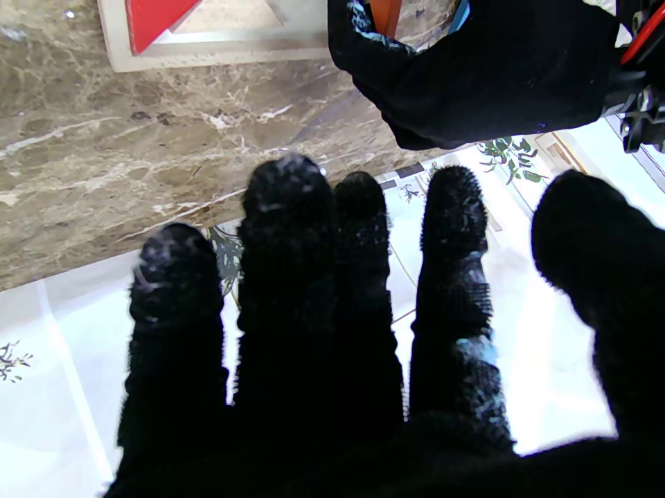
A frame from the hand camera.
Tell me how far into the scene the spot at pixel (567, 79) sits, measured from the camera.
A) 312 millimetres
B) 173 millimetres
B
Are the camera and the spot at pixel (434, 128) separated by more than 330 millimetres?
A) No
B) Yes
A
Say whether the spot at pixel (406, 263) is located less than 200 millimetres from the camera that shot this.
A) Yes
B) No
B
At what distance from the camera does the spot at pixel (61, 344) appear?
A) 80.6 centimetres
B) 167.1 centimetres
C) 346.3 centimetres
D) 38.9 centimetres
D
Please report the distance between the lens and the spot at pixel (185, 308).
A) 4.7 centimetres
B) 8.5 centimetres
B
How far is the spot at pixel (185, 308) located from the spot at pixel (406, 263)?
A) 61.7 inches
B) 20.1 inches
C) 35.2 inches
B
